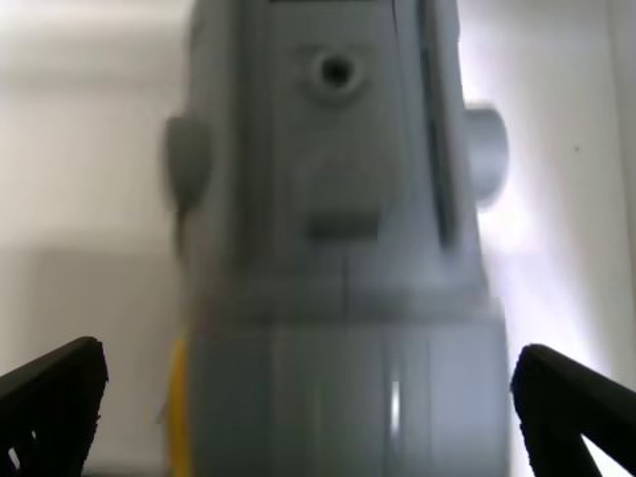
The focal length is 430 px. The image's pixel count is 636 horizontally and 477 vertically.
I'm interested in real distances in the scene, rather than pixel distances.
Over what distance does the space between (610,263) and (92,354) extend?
239 millimetres

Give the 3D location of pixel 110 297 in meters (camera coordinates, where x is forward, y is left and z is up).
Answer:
(0.205, 0.103, -0.029)

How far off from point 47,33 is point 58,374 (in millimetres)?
233

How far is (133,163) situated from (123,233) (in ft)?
0.126

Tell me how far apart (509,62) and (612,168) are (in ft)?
0.259

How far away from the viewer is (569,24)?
0.257 m

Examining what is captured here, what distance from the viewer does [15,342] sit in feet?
0.644

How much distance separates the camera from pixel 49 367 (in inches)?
3.31

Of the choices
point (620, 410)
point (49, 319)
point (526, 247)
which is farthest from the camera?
point (526, 247)

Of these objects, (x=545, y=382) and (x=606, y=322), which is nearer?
(x=545, y=382)

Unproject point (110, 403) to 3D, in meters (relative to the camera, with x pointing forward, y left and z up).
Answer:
(0.194, 0.098, -0.078)

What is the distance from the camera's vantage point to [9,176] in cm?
21.4

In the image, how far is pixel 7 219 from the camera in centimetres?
20.9

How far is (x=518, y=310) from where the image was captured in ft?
0.710

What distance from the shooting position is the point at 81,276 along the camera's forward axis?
20.7 centimetres

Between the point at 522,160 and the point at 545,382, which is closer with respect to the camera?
the point at 545,382

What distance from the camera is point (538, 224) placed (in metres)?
0.227

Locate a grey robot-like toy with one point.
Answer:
[333,200]
